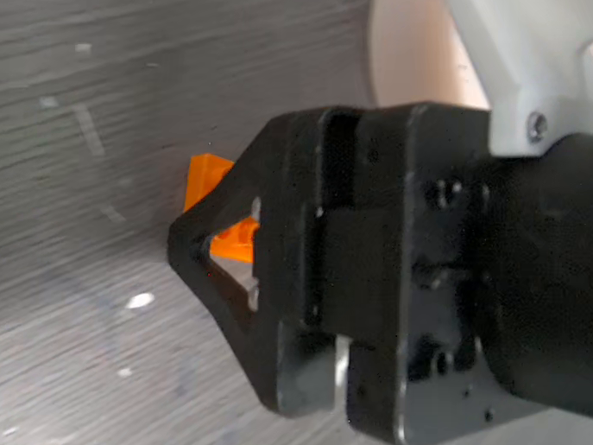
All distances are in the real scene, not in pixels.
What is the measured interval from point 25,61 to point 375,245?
0.117m

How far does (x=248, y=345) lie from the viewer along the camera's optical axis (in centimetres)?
13.6

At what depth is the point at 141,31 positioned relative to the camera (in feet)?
0.640

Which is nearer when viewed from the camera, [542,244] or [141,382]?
[542,244]

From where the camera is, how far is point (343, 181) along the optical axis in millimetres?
129

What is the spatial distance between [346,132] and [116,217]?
3.53 inches

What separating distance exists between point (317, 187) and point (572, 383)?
0.179 feet

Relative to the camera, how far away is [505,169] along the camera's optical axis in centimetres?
13.1

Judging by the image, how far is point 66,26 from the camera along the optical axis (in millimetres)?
175

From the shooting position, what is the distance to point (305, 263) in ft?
0.411

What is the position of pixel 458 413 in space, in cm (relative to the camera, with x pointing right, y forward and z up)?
(2.9, 12.5, -3.5)

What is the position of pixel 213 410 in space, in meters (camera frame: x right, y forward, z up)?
(-0.031, 0.213, -0.065)

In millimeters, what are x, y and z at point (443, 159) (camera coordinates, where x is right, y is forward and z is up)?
(25, 124, 11)

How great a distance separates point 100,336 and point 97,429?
2.9 cm

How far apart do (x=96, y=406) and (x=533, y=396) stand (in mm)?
120

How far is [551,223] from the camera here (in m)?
0.120

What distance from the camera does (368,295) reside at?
11.9 cm

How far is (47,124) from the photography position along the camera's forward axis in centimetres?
16.9

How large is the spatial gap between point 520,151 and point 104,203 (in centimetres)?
11.5
